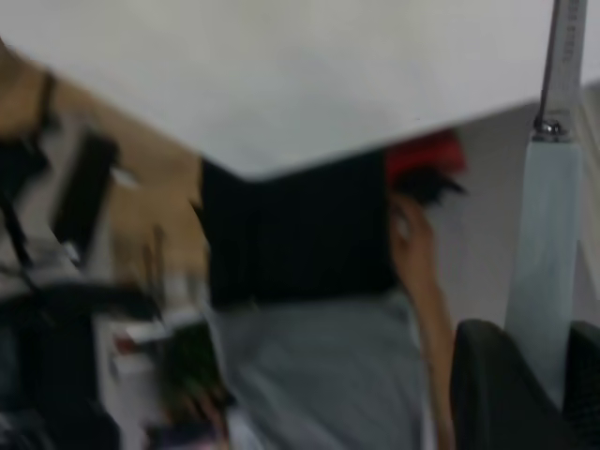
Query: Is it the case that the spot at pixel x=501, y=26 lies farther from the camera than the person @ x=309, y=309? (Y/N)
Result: N
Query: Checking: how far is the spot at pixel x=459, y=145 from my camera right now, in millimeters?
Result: 1492
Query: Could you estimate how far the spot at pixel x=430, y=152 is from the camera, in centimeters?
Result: 144.9
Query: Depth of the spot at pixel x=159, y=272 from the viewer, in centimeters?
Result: 432.0
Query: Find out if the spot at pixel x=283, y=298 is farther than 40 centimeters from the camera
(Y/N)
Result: Y
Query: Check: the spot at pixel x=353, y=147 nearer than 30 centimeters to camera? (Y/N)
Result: N
